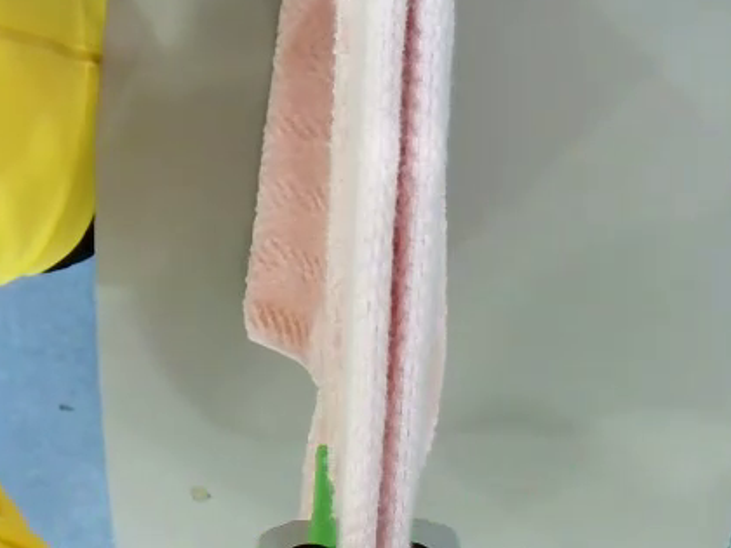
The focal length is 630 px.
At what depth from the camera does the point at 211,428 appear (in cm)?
54.0

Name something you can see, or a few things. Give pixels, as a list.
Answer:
- towel (364, 270)

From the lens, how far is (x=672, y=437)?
1.562 ft

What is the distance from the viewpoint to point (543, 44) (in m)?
0.45

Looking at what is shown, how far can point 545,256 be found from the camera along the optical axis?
18.58 inches

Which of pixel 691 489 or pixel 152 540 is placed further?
pixel 152 540

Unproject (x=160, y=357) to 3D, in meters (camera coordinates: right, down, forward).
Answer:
(-0.182, 0.073, 0.538)

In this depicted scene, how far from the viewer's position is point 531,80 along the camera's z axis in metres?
0.45

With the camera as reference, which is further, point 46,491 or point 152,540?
point 46,491

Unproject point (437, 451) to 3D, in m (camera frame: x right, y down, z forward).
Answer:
(0.060, 0.147, 0.508)

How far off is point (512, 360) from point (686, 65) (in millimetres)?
274

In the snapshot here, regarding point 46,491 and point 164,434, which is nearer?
point 164,434

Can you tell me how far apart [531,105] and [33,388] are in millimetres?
1609

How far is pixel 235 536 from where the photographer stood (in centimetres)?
55.5

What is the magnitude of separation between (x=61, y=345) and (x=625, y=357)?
1484mm

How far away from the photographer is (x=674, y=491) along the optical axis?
482 mm

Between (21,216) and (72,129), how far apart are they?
86 millimetres

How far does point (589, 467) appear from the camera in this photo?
0.49 m
